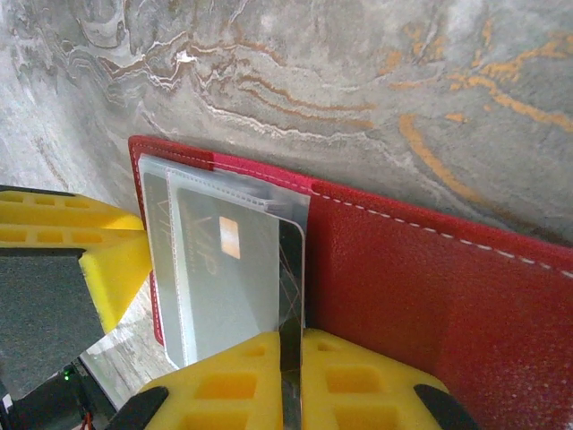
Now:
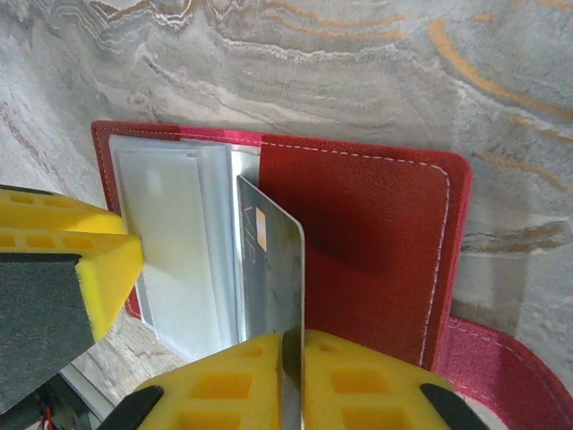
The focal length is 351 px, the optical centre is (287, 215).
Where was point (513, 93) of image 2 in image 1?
[491, 204]
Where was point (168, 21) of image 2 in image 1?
[161, 82]
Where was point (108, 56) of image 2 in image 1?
[115, 109]
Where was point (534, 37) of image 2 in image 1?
[511, 146]
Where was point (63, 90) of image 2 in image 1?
[82, 133]
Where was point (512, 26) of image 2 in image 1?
[486, 131]
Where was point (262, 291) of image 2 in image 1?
hidden
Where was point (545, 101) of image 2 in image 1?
[527, 218]
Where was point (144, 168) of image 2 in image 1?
moved
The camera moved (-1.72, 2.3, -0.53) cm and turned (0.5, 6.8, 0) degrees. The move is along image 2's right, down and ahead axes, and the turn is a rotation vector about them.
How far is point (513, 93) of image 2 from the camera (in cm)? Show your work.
In image 1: (491, 204)
Lens distortion: small
With the camera's turn undone = (491, 204) rotated by (-0.5, -6.8, 0) degrees = (439, 208)
Shift in y = 208 - 93 = 115 px
Pixels from centre = 208 - 215 = -7 px
Depth = (focal length × move down - pixels from centre × move ahead) / shift = (351 × 2.3 - (-7) × (-0.53)) / 115 = (807.3 - 3.71) / 115 = 803.59 / 115 = 7.0 cm
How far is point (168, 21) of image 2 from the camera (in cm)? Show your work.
In image 1: (161, 82)
Lens distortion: small
With the camera's turn undone = (161, 82) rotated by (-0.5, -6.8, 0) degrees = (112, 79)
Shift in y = 79 - 21 = 58 px
Pixels from centre = 79 - 215 = -136 px
Depth = (focal length × move down - pixels from centre × move ahead) / shift = (351 × 2.3 - (-136) × (-0.53)) / 58 = (807.3 - 72.08) / 58 = 735.22 / 58 = 12.7 cm
